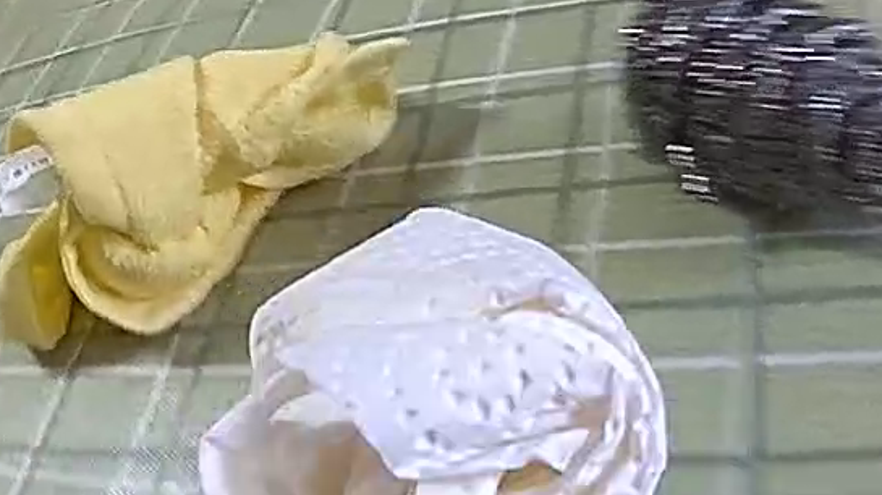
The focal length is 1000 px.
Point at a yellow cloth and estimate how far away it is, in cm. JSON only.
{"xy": [170, 160], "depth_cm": 23.1}
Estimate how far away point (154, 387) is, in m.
0.247
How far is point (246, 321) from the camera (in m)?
0.249
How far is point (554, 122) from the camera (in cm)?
25.9
